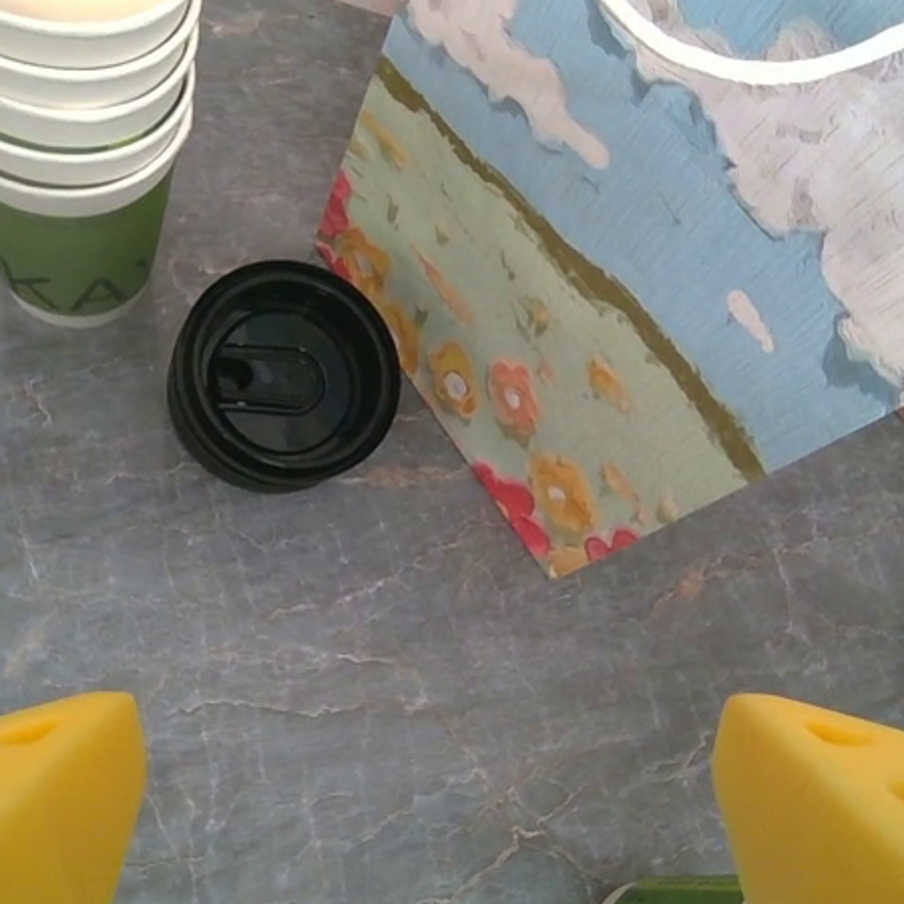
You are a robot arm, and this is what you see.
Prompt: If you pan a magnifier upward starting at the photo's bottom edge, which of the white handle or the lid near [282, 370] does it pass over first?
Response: The lid.

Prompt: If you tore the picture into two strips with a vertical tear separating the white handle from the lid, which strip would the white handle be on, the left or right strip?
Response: Right.

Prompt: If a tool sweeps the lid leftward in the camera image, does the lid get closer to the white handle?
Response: No.

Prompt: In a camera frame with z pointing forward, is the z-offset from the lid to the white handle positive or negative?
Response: Negative.

